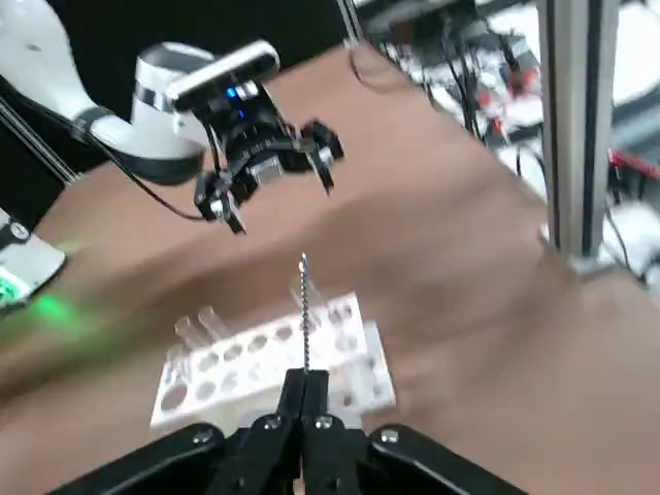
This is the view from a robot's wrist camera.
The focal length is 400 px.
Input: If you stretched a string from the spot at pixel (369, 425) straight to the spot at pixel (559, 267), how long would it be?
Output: approx. 10.4 inches
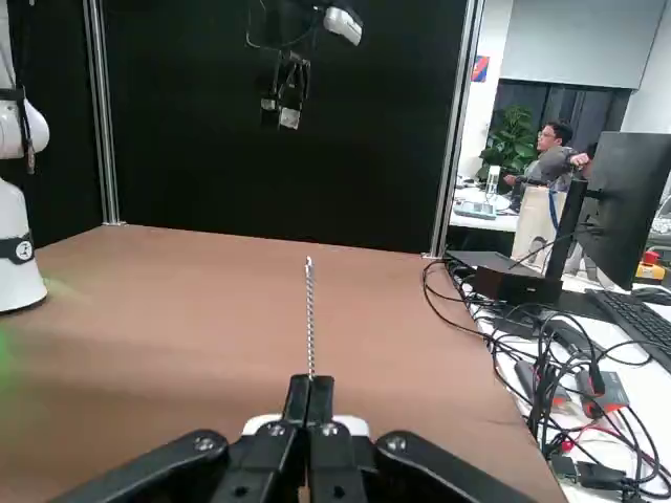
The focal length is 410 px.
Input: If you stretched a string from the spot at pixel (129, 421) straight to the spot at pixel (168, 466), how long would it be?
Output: approx. 21.8 inches
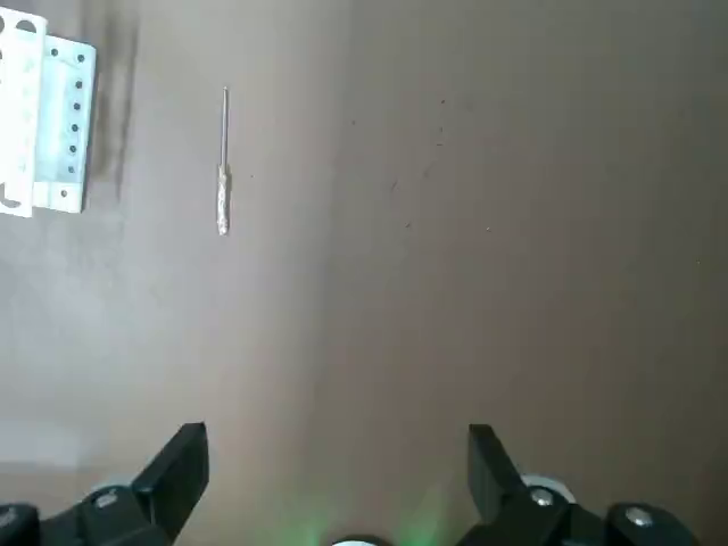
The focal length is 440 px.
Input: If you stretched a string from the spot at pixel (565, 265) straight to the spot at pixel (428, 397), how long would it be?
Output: approx. 10.9 inches
